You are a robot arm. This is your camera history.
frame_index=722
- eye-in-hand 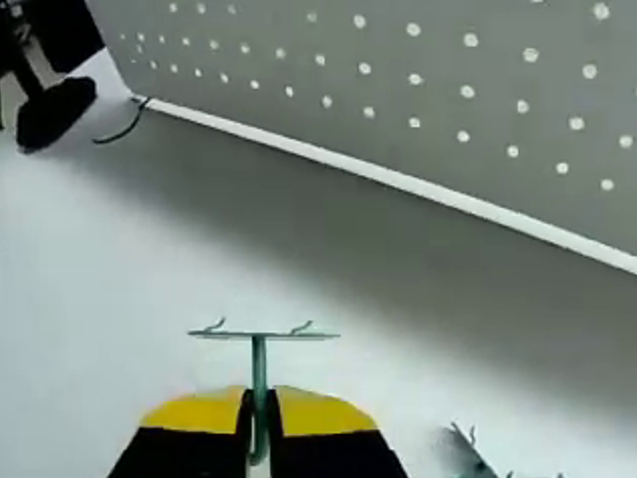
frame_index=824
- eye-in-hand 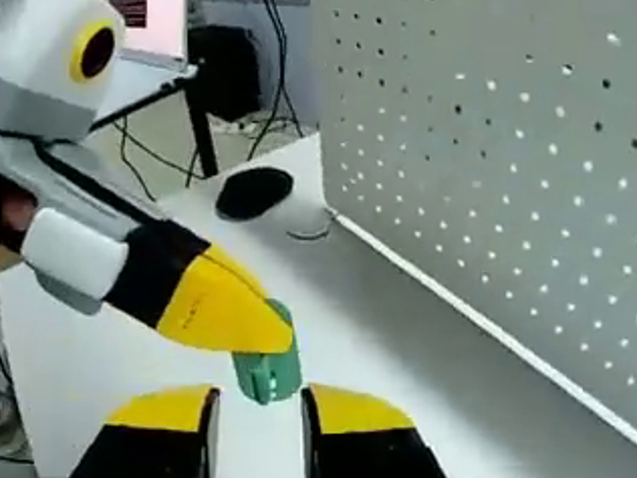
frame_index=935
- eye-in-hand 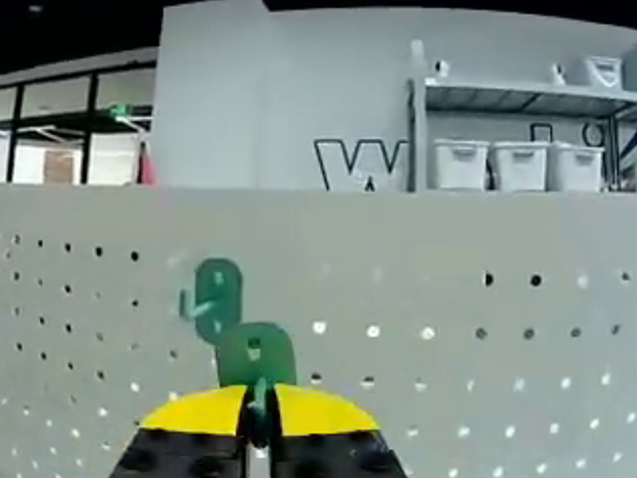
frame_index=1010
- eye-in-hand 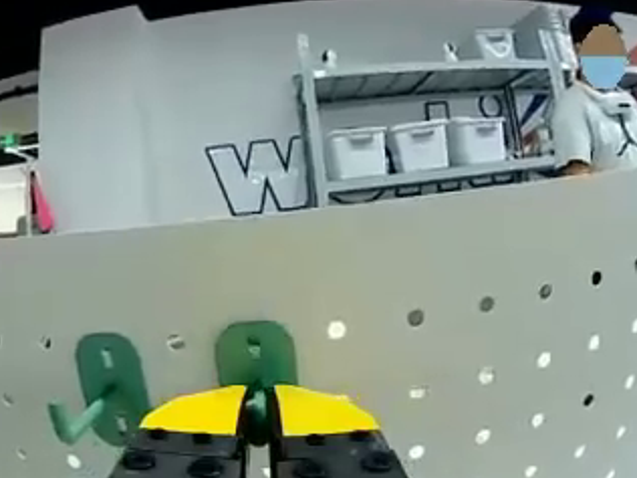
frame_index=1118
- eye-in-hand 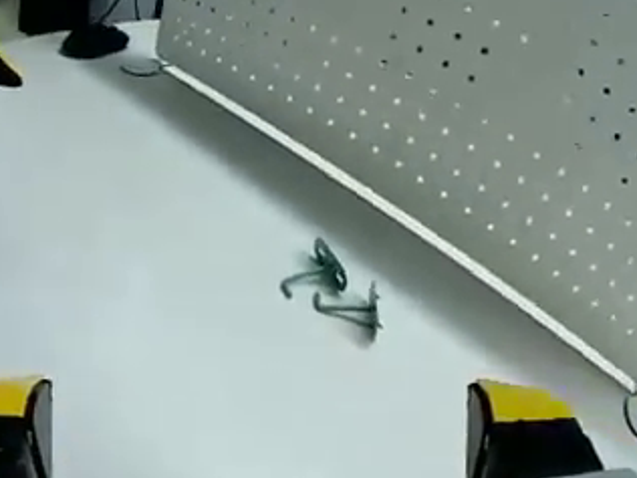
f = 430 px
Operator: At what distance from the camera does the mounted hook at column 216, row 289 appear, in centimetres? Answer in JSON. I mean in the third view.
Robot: {"estimate_cm": 20.9}
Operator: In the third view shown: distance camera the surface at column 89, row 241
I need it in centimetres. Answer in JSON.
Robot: {"estimate_cm": 22.3}
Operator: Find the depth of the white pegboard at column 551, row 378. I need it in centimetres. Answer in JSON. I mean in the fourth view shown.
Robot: {"estimate_cm": 14.0}
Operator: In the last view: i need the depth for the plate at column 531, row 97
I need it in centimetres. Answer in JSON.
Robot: {"estimate_cm": 29.7}
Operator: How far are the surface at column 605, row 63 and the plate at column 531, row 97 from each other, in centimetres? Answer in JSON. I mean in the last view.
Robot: {"estimate_cm": 7.2}
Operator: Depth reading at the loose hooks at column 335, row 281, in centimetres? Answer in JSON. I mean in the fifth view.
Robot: {"estimate_cm": 31.2}
